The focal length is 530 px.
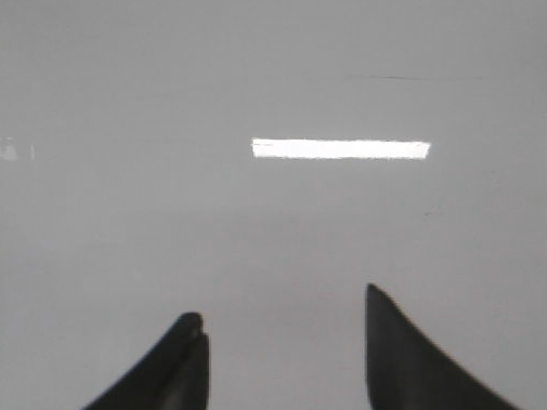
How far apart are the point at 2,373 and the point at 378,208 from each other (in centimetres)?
30.9

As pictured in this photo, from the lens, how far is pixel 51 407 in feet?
1.343

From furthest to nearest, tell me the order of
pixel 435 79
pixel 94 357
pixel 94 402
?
pixel 94 357, pixel 435 79, pixel 94 402

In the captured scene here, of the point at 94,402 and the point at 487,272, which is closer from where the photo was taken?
the point at 94,402

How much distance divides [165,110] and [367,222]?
0.170 meters

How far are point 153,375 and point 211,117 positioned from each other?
32.0 cm

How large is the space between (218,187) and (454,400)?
32.7cm

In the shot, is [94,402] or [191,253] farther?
[191,253]

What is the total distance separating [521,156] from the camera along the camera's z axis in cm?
38.1

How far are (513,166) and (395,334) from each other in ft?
1.067

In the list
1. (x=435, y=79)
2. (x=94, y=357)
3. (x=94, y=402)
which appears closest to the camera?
(x=94, y=402)

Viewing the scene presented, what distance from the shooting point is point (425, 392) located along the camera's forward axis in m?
0.080

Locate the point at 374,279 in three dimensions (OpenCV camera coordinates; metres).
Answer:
(0.074, 0.055, 0.392)

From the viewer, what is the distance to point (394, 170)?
1.266ft

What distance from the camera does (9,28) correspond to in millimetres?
396

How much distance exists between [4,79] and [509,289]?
1.314 feet

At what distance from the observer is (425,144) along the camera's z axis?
38.3 cm

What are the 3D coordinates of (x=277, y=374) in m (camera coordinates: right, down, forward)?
(0.003, 0.127, 0.400)

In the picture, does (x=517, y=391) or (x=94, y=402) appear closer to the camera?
(x=94, y=402)

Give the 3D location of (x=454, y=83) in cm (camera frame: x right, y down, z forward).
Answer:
(12.9, -8.6, 37.9)

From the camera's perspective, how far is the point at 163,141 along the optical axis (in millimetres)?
394

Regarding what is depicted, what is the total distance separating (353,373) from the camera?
1.305ft

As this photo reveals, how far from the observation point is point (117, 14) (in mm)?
391
